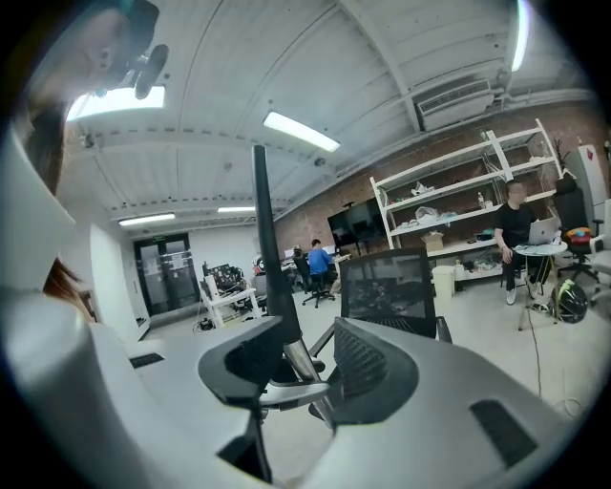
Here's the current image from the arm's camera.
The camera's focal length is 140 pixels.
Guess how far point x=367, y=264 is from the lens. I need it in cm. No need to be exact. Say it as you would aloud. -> eighty centimetres
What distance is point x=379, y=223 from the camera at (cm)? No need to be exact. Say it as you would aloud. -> two hundred fifty-three centimetres
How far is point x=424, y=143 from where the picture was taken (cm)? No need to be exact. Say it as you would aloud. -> two hundred centimetres
